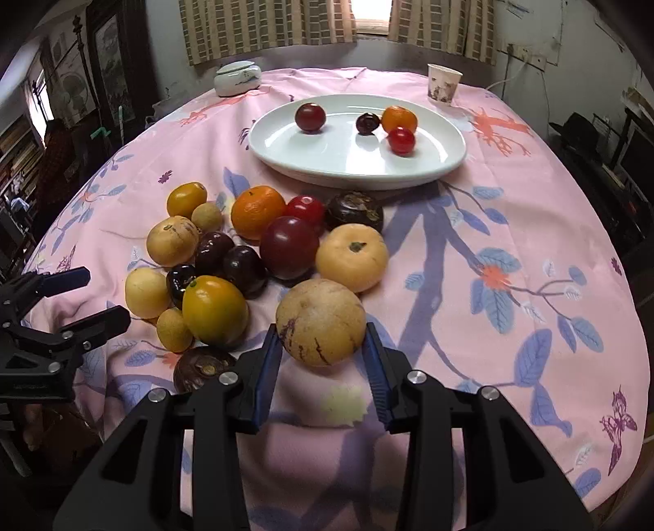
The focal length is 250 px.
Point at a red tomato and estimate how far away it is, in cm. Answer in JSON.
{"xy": [402, 140], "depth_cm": 23.8}
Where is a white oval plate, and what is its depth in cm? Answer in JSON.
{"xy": [348, 163], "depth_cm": 24.7}
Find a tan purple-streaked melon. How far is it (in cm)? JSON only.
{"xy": [321, 322], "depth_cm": 9.8}
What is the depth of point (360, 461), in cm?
8.1
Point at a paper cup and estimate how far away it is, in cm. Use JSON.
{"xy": [444, 85], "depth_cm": 35.4}
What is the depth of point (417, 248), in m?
0.182
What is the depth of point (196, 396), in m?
0.063
